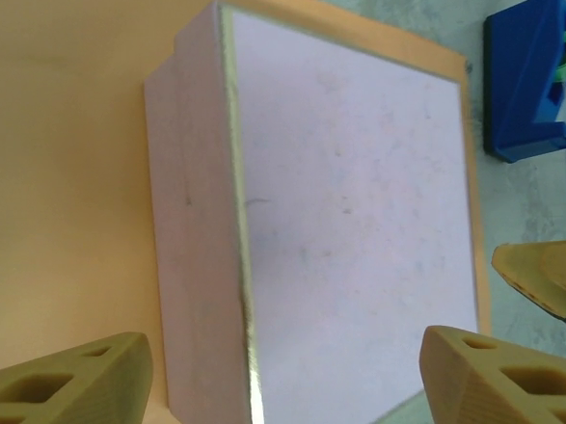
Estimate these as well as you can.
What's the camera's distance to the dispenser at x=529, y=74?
Looks like 36.0 cm.
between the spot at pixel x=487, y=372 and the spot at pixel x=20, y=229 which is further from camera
The spot at pixel x=20, y=229 lies farther out.
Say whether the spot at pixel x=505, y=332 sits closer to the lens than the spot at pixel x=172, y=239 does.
nope
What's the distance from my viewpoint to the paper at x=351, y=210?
14.2 cm, roughly.
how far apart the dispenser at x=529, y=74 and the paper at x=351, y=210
roughly 33.2 cm
